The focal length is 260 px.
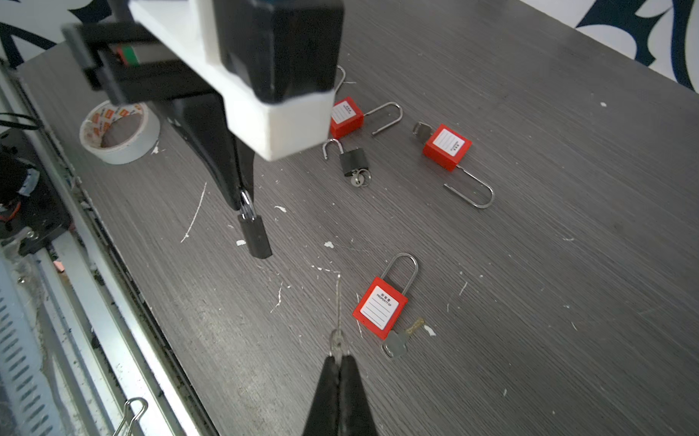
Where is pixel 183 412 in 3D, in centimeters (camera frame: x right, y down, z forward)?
(-16.0, 17.7, 23.8)

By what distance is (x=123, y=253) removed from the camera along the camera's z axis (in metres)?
0.298

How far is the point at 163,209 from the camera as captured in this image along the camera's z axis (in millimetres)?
319

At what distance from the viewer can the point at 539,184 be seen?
0.330m

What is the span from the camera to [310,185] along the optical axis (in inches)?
12.96

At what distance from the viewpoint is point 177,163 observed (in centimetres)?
34.4

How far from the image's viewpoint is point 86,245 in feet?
0.986

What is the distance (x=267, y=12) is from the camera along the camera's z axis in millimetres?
65

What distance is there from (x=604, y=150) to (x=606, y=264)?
15.0cm

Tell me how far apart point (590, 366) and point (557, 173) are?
0.674 ft

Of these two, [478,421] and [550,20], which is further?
[550,20]

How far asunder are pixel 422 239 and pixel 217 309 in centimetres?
24.1

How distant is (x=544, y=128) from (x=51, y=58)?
795 millimetres

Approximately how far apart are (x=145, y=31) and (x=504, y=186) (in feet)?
1.175

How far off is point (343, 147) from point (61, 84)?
477 millimetres

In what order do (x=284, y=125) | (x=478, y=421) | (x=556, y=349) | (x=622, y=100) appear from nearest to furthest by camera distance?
(x=284, y=125)
(x=478, y=421)
(x=556, y=349)
(x=622, y=100)

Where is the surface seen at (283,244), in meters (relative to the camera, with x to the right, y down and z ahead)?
(-0.079, 0.030, 0.301)

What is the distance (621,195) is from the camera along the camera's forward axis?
0.325m

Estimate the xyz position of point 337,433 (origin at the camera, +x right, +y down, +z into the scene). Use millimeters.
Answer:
(-3, 53, 66)

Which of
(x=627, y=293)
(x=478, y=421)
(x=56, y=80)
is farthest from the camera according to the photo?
(x=56, y=80)

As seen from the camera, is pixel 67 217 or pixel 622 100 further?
pixel 622 100

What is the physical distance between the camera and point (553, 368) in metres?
0.255

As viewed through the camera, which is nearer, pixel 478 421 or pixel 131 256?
pixel 478 421
